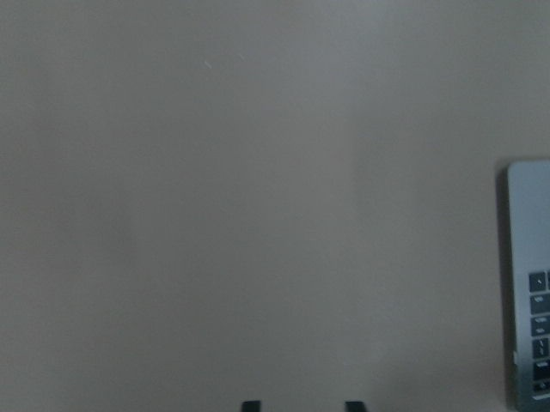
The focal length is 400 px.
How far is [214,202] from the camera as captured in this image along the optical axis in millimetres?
276

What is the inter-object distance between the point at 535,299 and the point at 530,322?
0.020 meters

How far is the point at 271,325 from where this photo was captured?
11.18 inches

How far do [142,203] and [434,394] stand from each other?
0.266 m

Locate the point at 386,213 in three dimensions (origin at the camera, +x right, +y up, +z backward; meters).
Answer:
(0.085, -0.004, -0.308)

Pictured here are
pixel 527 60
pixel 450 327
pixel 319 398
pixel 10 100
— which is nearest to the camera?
pixel 10 100

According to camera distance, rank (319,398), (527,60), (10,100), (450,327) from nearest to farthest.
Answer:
(10,100)
(319,398)
(450,327)
(527,60)

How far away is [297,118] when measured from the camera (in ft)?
0.959

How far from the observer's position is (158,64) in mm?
269

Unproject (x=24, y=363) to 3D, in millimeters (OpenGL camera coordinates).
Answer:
(-155, -96, -245)

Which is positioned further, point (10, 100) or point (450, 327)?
point (450, 327)

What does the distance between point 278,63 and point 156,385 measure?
23.8 cm

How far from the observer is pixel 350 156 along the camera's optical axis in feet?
0.989

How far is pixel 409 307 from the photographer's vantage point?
31.1 cm

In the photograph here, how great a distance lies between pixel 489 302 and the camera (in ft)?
1.079

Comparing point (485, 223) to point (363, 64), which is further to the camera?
point (485, 223)

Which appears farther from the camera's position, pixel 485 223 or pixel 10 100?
pixel 485 223

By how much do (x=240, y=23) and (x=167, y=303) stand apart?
0.201 m

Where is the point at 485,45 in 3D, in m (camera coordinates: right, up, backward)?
(0.177, 0.137, -0.334)

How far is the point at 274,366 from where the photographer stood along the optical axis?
284 mm

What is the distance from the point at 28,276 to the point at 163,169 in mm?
106

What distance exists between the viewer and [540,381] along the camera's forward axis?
0.330 metres

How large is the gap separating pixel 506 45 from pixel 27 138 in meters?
0.376
